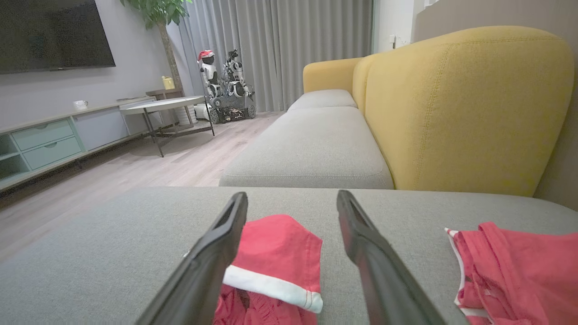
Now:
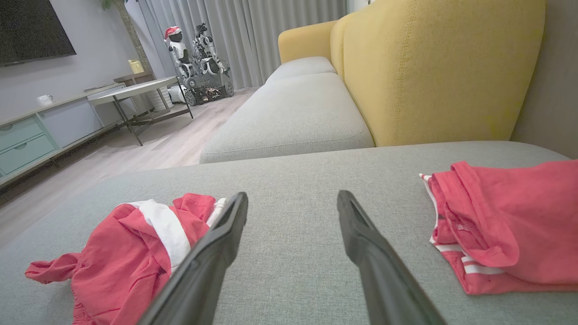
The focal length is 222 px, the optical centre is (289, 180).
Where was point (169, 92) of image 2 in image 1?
[195, 108]
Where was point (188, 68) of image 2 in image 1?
[215, 88]
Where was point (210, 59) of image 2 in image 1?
[237, 83]
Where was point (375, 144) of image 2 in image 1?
[394, 185]
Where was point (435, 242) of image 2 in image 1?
[460, 304]
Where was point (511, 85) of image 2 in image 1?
[537, 142]
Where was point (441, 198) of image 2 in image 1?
[468, 259]
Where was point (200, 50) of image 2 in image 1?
[229, 73]
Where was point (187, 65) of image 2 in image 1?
[215, 85]
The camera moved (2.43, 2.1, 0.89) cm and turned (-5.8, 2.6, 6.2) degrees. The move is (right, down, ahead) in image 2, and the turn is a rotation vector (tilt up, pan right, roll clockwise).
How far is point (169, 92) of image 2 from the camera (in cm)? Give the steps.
Match in image 1: (195, 108)
Lens distortion: small
With the camera's turn undone = (195, 108) rotated by (5.8, -2.6, -6.2) degrees = (170, 92)
Shift in x = 170 - 169 = 1 px, too small to triangulate
Depth: about 341.2 cm
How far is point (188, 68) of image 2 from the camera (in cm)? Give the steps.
Match in image 1: (215, 88)
Lens distortion: small
With the camera's turn undone = (215, 88) rotated by (5.8, -2.6, -6.2) degrees = (188, 68)
Shift in x = 188 - 188 = 0 px, too small to triangulate
Depth: about 339.5 cm
